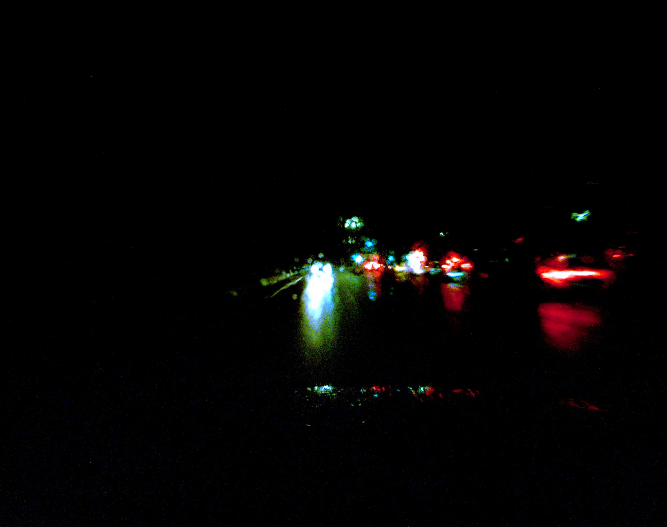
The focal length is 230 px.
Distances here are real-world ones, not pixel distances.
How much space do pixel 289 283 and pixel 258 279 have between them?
15.1 feet

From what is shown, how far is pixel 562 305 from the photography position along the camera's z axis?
8.01m

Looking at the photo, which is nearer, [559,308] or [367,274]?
[559,308]

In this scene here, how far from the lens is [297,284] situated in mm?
19173

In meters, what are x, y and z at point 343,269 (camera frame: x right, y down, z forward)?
(1.07, 0.41, 29.52)

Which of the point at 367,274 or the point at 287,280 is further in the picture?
the point at 367,274

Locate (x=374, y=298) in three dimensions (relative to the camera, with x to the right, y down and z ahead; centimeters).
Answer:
(180, 147, 1075)

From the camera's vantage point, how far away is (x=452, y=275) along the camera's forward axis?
55.5 ft

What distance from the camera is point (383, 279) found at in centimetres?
2112

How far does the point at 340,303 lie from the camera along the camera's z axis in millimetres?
9685

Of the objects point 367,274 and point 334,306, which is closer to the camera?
point 334,306

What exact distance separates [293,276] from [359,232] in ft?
32.3

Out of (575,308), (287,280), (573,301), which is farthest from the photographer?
(287,280)

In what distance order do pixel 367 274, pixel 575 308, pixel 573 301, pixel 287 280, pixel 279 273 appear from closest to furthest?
1. pixel 575 308
2. pixel 573 301
3. pixel 279 273
4. pixel 287 280
5. pixel 367 274

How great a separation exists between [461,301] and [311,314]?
5.92 meters

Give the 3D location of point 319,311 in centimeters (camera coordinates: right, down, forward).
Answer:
(-52, 159, 817)

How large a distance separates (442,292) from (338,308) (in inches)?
253

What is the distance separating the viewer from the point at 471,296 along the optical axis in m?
10.6

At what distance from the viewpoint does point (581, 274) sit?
794cm

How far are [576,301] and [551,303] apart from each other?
90cm

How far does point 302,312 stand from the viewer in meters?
8.18

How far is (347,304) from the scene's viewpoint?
30.5 ft

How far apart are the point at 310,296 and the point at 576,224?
3600cm
